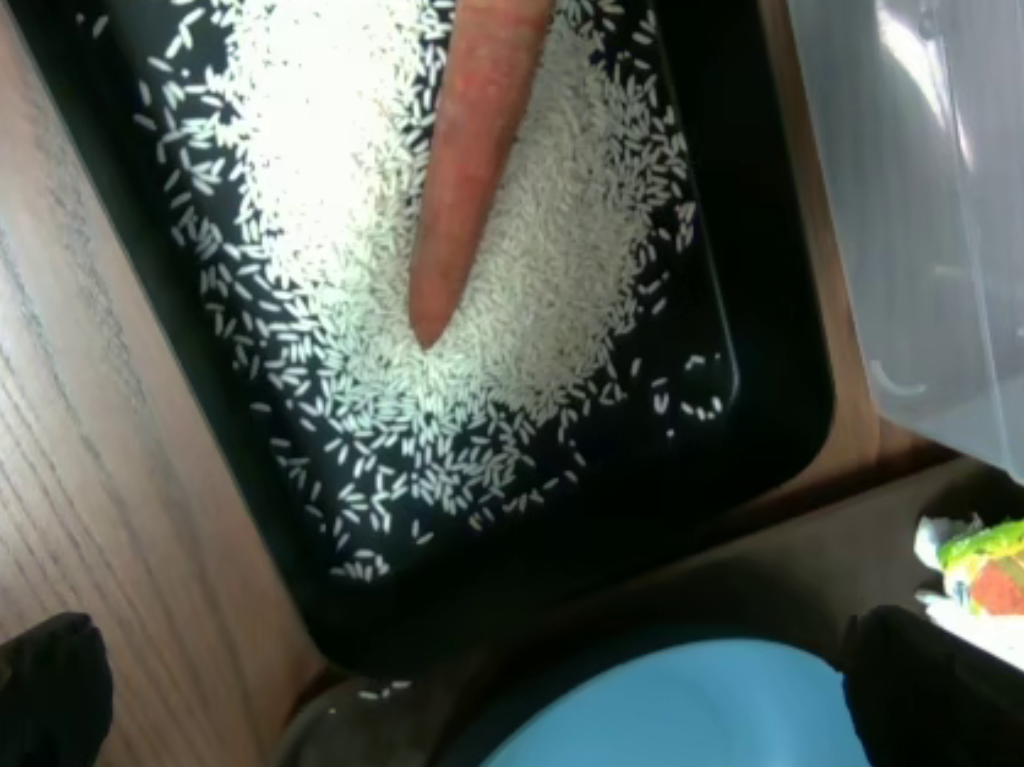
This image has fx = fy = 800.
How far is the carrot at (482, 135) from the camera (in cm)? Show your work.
True span ~ 2.3 cm
Endpoints: (436, 127), (513, 142)
Span in the image = sqrt((513 - 436)**2 + (142 - 127)**2) = 78 px
Depth = focal length * true span / span in the image = 800 * 2.3 / 78 = 23.6 cm
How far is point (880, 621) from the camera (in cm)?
9.0
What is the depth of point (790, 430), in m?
0.29
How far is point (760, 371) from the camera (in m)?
0.29
